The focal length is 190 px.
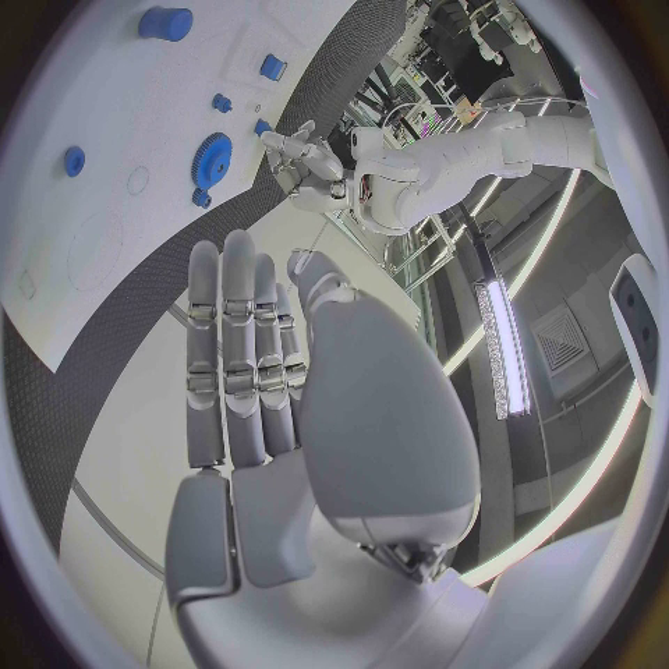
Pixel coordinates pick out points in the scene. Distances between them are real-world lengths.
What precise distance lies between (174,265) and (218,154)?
0.553 ft

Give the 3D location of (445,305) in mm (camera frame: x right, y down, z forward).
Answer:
(1779, -343, 2543)

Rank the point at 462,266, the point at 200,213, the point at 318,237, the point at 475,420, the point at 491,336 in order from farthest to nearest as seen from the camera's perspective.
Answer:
the point at 462,266, the point at 475,420, the point at 318,237, the point at 491,336, the point at 200,213

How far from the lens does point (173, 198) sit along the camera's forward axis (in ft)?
0.523

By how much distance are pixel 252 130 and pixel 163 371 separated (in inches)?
30.89

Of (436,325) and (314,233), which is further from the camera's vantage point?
(436,325)

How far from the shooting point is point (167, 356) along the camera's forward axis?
0.614m

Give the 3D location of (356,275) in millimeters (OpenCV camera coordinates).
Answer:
(189, -318, 1245)

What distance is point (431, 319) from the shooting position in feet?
8.220

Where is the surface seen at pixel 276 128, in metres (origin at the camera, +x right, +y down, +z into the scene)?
(-0.095, -0.304, 0.263)

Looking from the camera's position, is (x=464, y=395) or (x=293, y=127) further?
(x=464, y=395)

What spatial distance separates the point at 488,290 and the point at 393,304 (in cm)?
78.5

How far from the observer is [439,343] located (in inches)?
92.75

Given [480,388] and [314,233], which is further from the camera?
[480,388]

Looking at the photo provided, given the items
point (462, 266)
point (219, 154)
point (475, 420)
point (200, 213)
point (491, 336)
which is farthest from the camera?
point (462, 266)

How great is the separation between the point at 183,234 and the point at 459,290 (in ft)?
10.289

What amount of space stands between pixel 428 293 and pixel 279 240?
2.444m

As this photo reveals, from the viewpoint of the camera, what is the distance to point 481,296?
0.529 meters

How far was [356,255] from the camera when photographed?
124.8cm

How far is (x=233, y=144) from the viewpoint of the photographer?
0.196 metres

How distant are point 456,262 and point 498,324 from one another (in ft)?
9.055

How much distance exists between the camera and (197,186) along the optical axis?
185 mm

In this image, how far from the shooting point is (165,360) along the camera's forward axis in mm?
608
